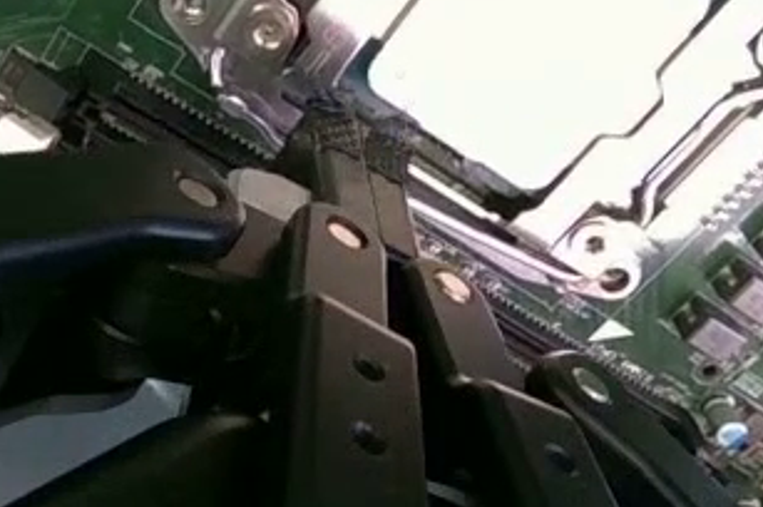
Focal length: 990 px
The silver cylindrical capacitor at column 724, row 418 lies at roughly 19 centimeters from the camera.
